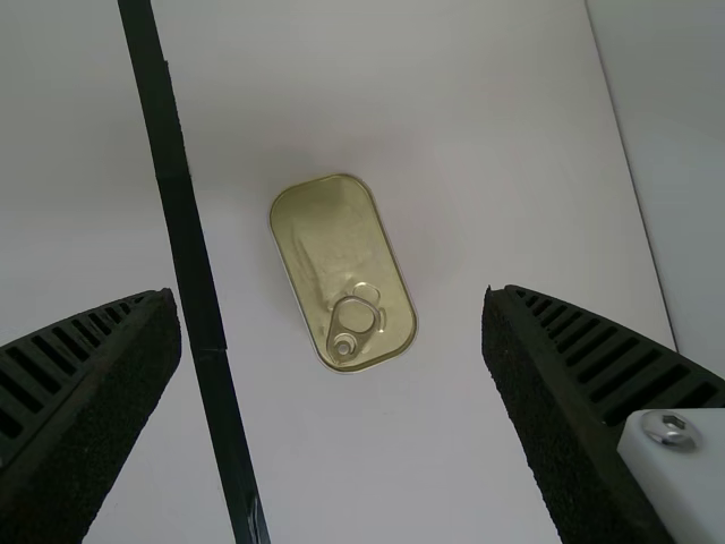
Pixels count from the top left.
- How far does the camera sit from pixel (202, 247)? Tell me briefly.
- In camera coordinates, pixel (202, 247) has a depth of 26.2 cm.
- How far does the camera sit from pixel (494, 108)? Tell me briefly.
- In camera coordinates, pixel (494, 108) has a depth of 30.9 cm.
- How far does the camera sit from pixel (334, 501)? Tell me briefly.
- In camera coordinates, pixel (334, 501) has a depth of 26.1 cm.
